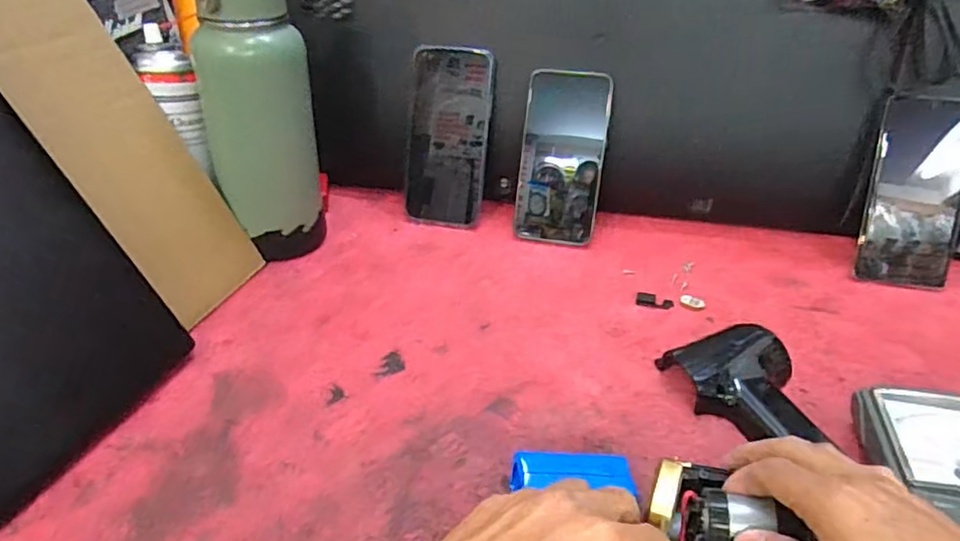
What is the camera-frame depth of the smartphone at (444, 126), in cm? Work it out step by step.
Edges: (456, 46), (443, 225)
Physical size parallel to the image plane: about 17.6 cm
Size in the image = sqrt((456 - 443)^2 + (225 - 46)^2) = 179 px
Focal length: about 620 px
Distance = focal length * physical size / size in the image = 620 * 17.6 / 179 = 61.0 cm
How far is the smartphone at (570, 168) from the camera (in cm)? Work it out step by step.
Edges: (573, 70), (551, 243)
Physical size parallel to the image plane: about 16.5 cm
Size in the image = sqrt((573 - 551)^2 + (243 - 70)^2) = 174 px
Distance = focal length * physical size / size in the image = 620 * 16.5 / 174 = 58.8 cm
